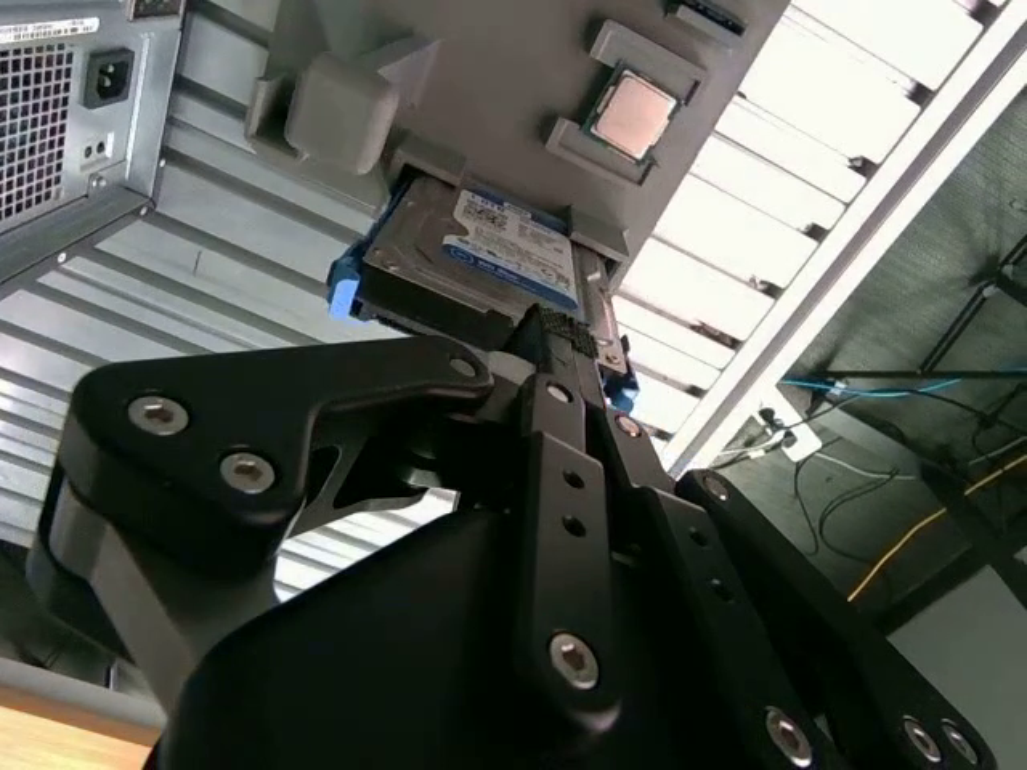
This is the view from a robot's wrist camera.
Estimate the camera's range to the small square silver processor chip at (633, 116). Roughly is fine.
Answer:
roughly 31 centimetres
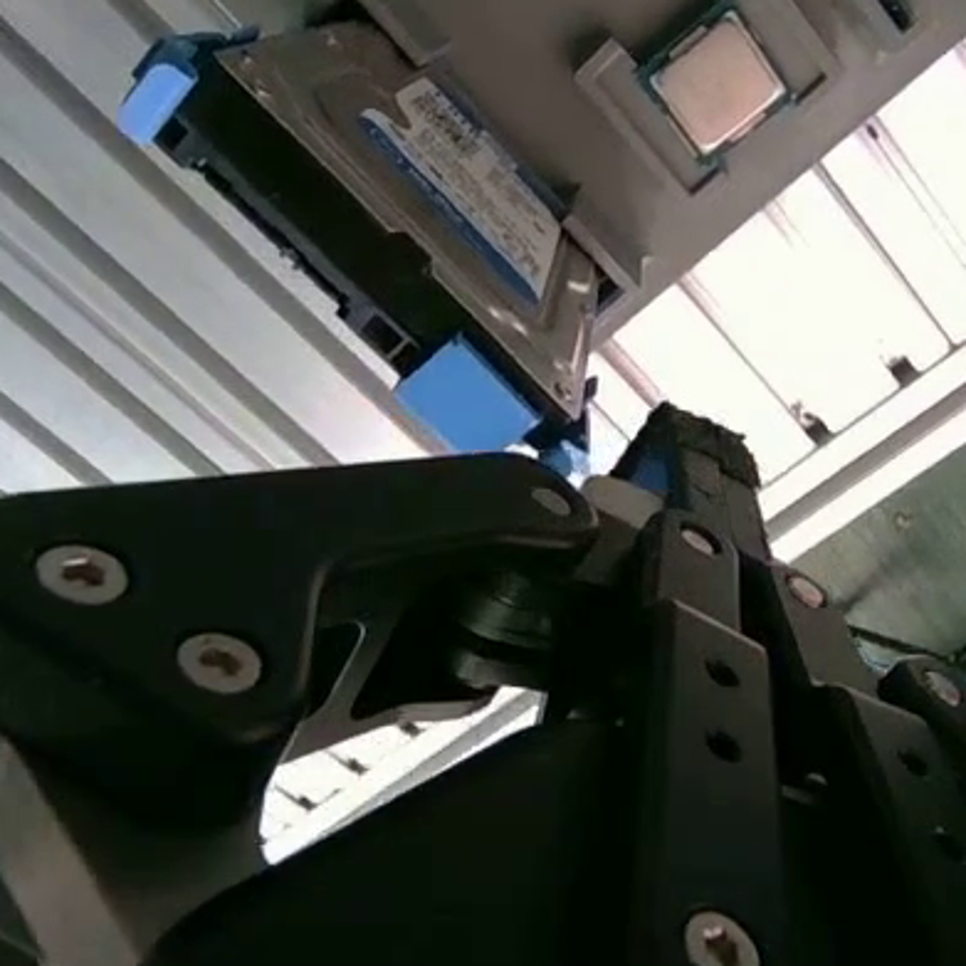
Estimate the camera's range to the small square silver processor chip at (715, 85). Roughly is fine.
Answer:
roughly 31 centimetres
